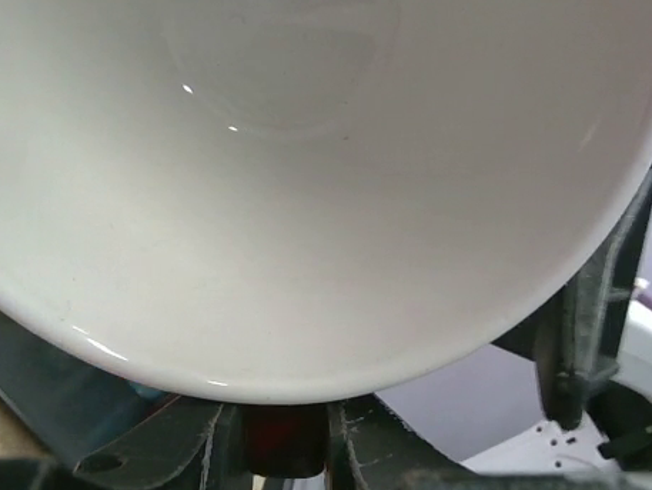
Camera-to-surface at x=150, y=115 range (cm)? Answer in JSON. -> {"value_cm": 12.9}
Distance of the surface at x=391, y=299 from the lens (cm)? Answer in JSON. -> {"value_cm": 10.7}
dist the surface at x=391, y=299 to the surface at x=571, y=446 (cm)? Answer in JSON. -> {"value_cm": 43.4}
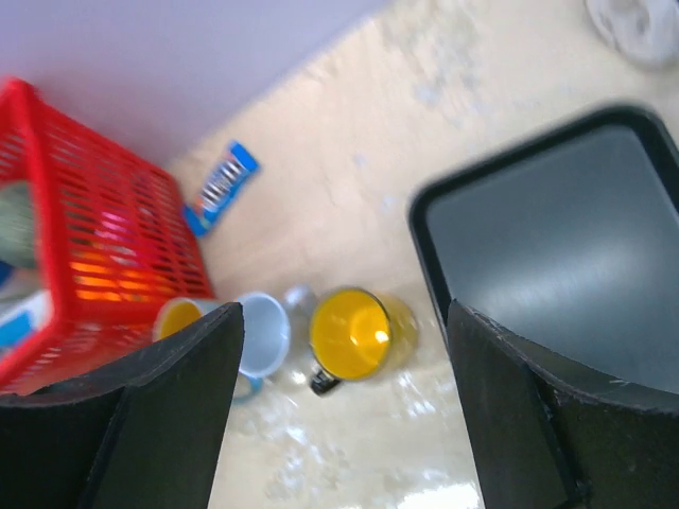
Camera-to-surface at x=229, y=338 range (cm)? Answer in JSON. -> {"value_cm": 13.0}
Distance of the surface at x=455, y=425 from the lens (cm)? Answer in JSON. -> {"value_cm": 42.0}
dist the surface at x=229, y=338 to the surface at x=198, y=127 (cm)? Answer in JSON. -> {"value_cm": 58.4}
